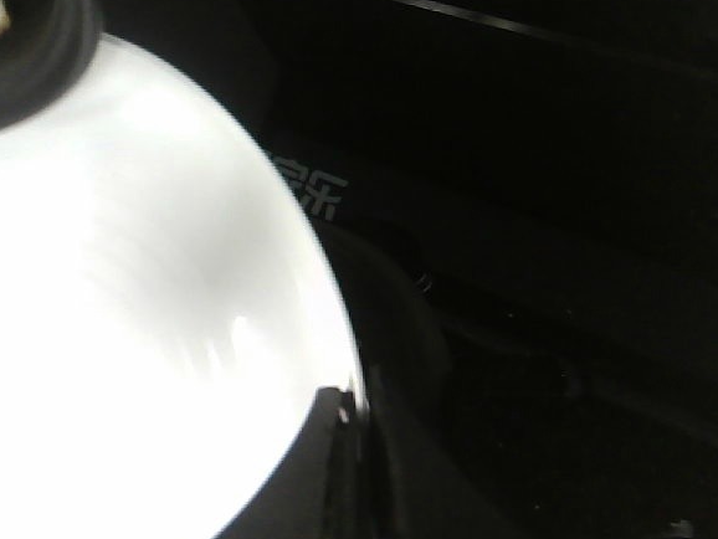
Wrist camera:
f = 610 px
Please give distance of the point at (186, 516) from the plate seen at (118, 354). (in cm) Tell me briefly. -> About 4.4 centimeters, straight-line.
If you measured straight from the point at (157, 308) to the point at (107, 534) with a ruler, what would you get, in cm? Tell me briefly. -> Just about 6.0 centimeters.
need distance the point at (87, 352) to the point at (394, 446)
(in cm) Tell me briefly. -> About 10.4 centimeters apart.
Say which is nearer to the lens: the plate seen at (118, 354) or the point at (9, 86). Tell me briefly. -> The point at (9, 86).
Quick one: depth of the point at (394, 446), in cm? Tell me briefly. -> About 8.9 centimeters from the camera.
Tell me how far into the scene the point at (186, 516) sits, measured from the camera. (in cm) Tell me briefly. -> Depth: 15.5 centimeters.
Calculate the distance from the point at (117, 86) to the point at (9, 86). (in cm) Tell me briefly. -> They're about 2.2 centimeters apart.
depth from camera for the point at (117, 86)
(in cm) Tell me briefly. -> Approximately 13.9 centimeters.
